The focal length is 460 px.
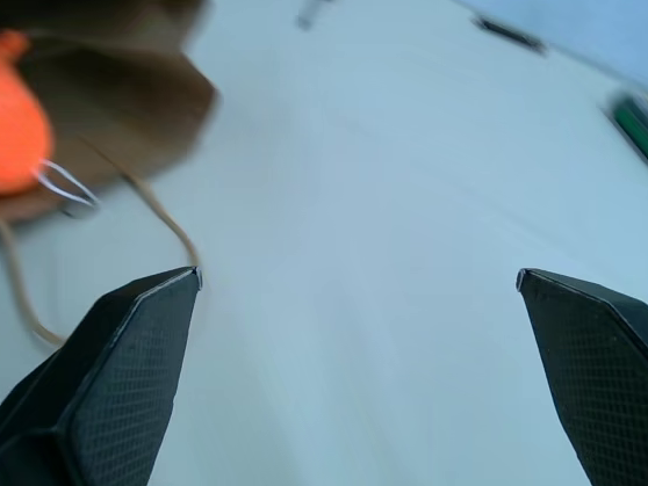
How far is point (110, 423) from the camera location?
0.06m

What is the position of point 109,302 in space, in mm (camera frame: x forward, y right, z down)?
(75, -35, 10)

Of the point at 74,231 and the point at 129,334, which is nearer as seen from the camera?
the point at 129,334

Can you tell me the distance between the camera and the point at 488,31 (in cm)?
60.6

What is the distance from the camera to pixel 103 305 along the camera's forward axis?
0.243 ft

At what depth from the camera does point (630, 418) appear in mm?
65

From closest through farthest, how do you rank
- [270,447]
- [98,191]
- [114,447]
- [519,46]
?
[114,447] → [270,447] → [98,191] → [519,46]

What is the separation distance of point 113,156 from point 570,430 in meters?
0.22

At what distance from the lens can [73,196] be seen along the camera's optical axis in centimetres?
20.2

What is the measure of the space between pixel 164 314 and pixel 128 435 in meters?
0.02

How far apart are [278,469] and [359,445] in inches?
1.24

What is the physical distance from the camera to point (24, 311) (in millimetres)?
171

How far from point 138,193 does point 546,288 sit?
0.19 metres

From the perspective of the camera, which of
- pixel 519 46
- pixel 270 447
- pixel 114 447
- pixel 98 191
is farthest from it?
pixel 519 46

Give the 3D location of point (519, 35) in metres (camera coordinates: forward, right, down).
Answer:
(0.653, 0.284, -0.302)

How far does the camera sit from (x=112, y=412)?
6.3cm

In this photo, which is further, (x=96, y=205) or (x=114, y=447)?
(x=96, y=205)

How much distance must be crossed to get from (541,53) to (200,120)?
54.0cm

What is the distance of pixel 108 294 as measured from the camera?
3.07 inches

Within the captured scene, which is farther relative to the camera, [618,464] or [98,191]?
[98,191]

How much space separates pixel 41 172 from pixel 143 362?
0.16 metres

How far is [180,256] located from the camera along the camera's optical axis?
205mm

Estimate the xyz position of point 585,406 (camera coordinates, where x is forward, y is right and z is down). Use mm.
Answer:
(76, 44, 27)
